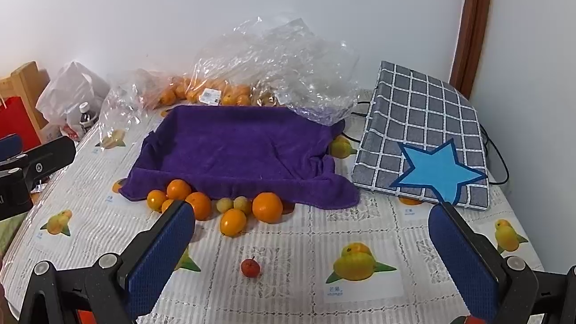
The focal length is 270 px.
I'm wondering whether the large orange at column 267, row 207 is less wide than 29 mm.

No

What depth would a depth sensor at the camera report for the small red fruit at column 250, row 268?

288 mm

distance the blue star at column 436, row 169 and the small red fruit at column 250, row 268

332 mm

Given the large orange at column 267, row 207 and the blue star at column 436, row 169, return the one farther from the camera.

The blue star

